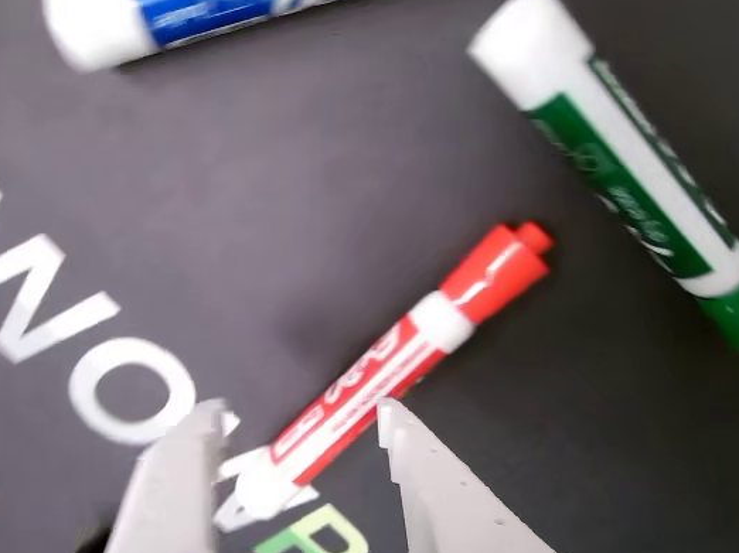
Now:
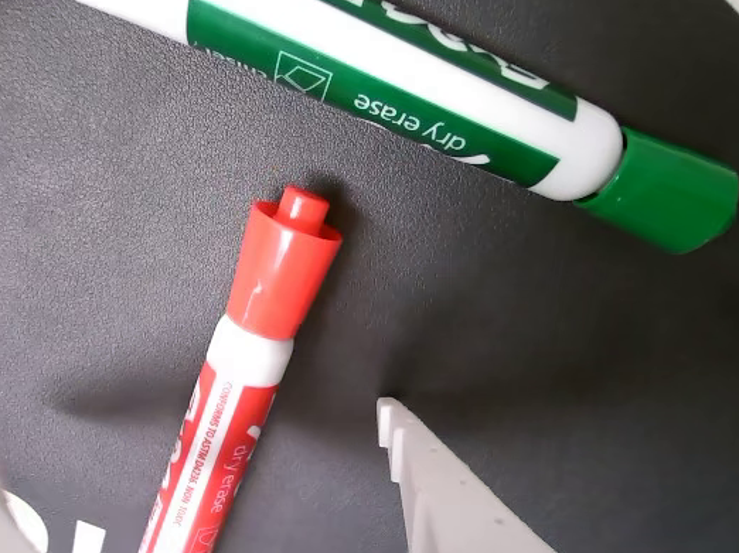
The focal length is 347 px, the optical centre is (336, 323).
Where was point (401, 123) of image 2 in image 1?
[631, 212]
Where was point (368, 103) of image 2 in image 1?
[619, 193]
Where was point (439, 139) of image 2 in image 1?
[648, 230]
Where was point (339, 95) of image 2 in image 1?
[601, 180]
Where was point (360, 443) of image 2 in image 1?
[469, 413]
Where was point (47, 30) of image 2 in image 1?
[429, 53]
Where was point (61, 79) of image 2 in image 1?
[419, 90]
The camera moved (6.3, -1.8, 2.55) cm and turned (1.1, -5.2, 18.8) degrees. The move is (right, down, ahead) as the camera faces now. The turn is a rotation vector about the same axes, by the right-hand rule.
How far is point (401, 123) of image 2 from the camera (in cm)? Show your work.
Match in image 1: (631, 212)
Lens distortion: small
With the camera's turn undone = (631, 212) rotated by (-1.1, 5.2, -18.8) degrees = (630, 110)
Disparity in x = 630 - 401 = 229 px
Pixels from centre = 630 - 336 = 294 px
Depth = (focal length * move right - pixels from centre * move ahead) / disparity = (347 * 6.3 - 294 * 2.55) / 229 = (2186.1 - 749.7) / 229 = 1436.4 / 229 = 6.3 cm
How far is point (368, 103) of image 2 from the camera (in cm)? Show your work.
Match in image 1: (619, 193)
Lens distortion: small
With the camera's turn undone = (619, 193) rotated by (-1.1, 5.2, -18.8) degrees = (610, 96)
Disparity in x = 610 - 368 = 242 px
Pixels from centre = 610 - 336 = 274 px
Depth = (focal length * move right - pixels from centre * move ahead) / disparity = (347 * 6.3 - 274 * 2.55) / 242 = (2186.1 - 698.7) / 242 = 1487.4 / 242 = 6.1 cm
